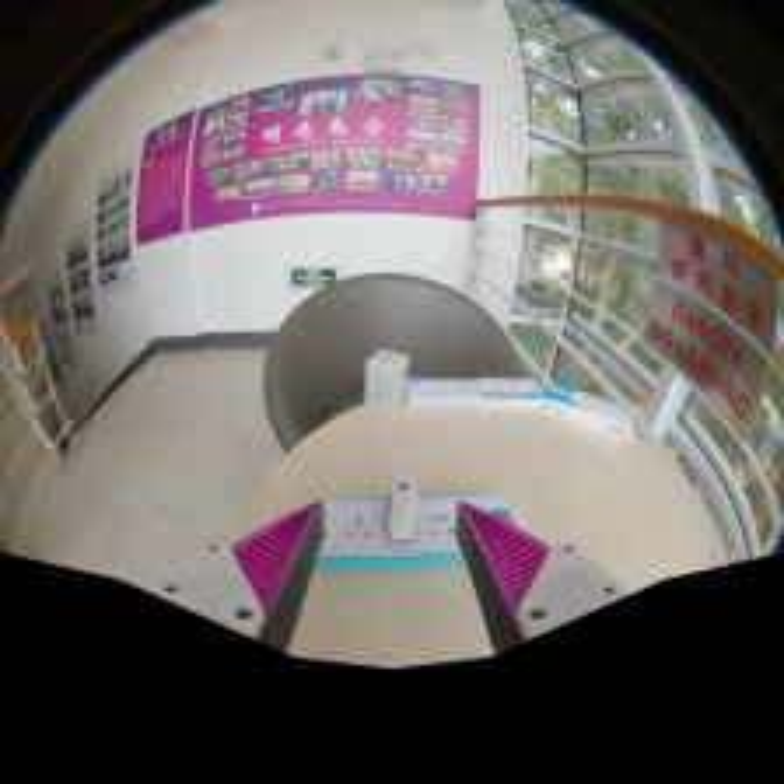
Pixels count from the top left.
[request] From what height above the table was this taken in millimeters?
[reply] approx. 245 mm
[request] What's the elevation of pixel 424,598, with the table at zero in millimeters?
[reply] approx. 0 mm
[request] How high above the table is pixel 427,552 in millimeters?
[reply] approx. 26 mm
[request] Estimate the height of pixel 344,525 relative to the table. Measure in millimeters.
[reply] approx. 29 mm
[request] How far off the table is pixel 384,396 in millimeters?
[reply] approx. 30 mm
